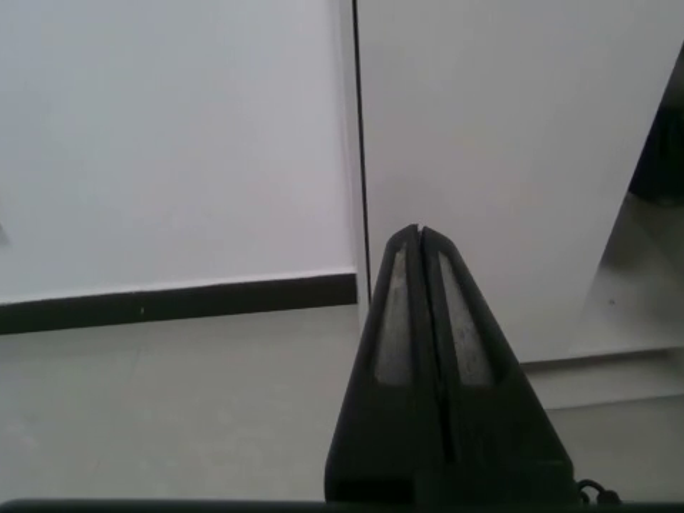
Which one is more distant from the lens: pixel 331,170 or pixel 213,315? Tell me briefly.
In this photo, of pixel 331,170 and pixel 213,315, the more distant one is pixel 213,315.
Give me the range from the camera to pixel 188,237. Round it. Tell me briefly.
The range from the camera to pixel 188,237 is 31 in.
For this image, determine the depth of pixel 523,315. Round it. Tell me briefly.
Measured from the camera, pixel 523,315 is 21 in away.
